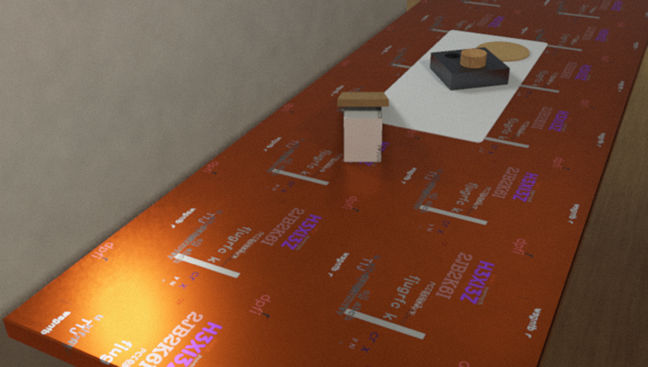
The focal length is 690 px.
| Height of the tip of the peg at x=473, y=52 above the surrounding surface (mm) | 20 |
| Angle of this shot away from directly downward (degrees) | 59 |
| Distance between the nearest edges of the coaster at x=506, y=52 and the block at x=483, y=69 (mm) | 20 |
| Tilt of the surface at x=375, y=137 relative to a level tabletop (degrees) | 90 |
